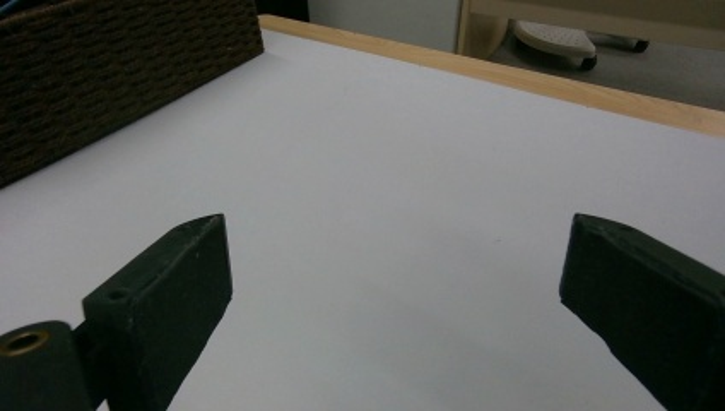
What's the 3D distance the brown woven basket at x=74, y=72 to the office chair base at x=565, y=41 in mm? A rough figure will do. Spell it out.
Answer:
one thousand eight hundred one millimetres
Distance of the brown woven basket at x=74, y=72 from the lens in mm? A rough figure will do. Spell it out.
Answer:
three hundred fifty-three millimetres
